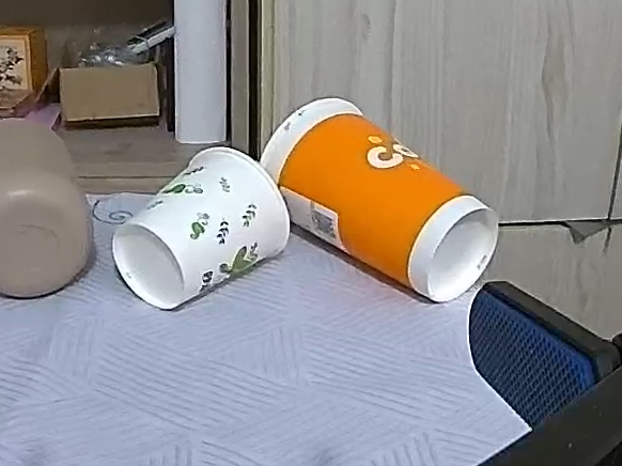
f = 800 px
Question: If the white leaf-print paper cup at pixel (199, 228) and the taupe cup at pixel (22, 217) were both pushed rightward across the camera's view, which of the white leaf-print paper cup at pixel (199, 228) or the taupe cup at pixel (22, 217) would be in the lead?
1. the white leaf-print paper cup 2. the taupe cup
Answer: 1

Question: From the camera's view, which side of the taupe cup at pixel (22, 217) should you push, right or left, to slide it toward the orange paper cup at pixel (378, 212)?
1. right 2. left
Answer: 2

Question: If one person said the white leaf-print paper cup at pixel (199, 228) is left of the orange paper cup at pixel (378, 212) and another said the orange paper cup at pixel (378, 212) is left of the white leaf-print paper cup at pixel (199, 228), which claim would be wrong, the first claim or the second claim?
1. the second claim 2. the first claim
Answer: 1

